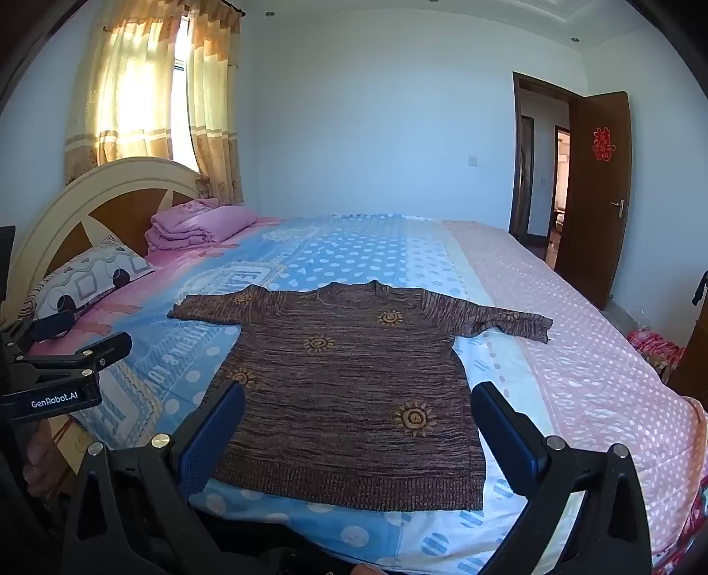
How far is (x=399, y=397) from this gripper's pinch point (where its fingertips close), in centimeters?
26.6

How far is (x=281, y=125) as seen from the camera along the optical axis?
2168 millimetres

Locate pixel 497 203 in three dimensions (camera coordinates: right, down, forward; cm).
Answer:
(132.8, -95.3, 219.4)

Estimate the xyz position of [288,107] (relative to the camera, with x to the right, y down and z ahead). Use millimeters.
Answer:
(-664, -1917, 2070)

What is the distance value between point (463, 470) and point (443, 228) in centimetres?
124.3

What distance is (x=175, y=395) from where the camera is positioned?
14.22 inches

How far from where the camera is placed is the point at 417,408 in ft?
1.139

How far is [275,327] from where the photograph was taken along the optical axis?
1.775 ft

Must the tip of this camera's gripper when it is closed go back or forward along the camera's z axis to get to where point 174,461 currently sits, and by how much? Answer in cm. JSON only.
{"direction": "back", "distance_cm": 7.3}

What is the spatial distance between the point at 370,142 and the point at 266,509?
2583mm

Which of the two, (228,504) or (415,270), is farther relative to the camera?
(415,270)

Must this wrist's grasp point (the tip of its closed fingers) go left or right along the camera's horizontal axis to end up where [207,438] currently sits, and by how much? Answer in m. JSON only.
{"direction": "left", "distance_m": 0.051}

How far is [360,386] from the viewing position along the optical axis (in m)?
0.389

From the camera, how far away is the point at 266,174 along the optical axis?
95.25 inches

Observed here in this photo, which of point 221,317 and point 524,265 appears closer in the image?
point 221,317

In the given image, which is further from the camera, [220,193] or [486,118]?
[486,118]

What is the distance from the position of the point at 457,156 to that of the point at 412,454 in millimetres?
2497

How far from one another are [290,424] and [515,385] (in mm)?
346

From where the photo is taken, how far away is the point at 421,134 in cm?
204.6

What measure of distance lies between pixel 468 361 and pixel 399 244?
0.682 m

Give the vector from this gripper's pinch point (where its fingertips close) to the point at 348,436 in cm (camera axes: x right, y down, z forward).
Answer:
(-1.1, 12.9, 18.5)

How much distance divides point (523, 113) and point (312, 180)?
11.361 ft

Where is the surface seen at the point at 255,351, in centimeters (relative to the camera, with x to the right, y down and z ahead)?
(-18.5, 8.6, 47.0)

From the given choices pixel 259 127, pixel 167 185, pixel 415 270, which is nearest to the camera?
pixel 415 270

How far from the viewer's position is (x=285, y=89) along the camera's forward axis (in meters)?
1.972

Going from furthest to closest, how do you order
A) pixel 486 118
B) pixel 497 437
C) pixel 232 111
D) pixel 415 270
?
pixel 486 118 → pixel 232 111 → pixel 415 270 → pixel 497 437

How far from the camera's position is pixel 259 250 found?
3.301ft
